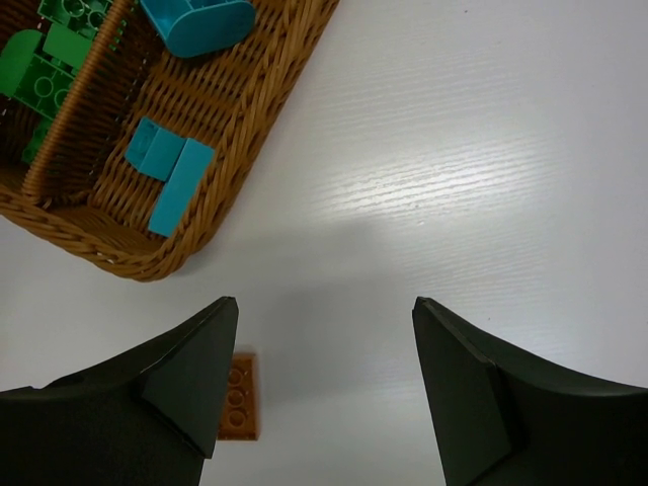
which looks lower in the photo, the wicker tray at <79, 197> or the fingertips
The fingertips are lower in the photo.
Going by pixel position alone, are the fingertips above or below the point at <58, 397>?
In the image, the fingertips are above the point at <58, 397>.
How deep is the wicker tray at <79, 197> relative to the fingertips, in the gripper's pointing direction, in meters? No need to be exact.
0.13 m along the approach axis.
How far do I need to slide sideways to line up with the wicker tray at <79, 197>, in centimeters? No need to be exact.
Best guess: 18 cm to the left.
